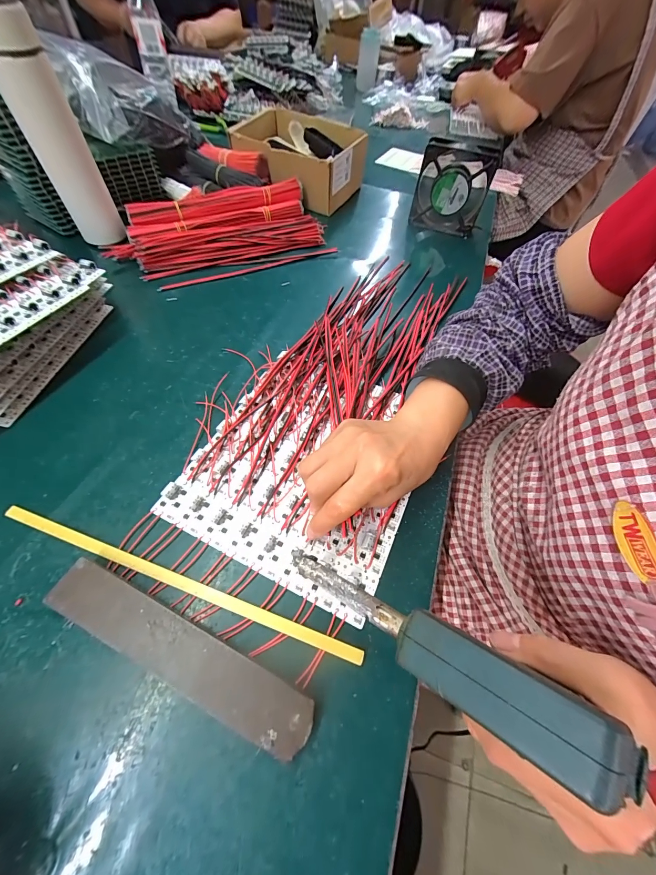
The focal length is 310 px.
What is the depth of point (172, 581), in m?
0.24
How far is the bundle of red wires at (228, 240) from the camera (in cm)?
50.5
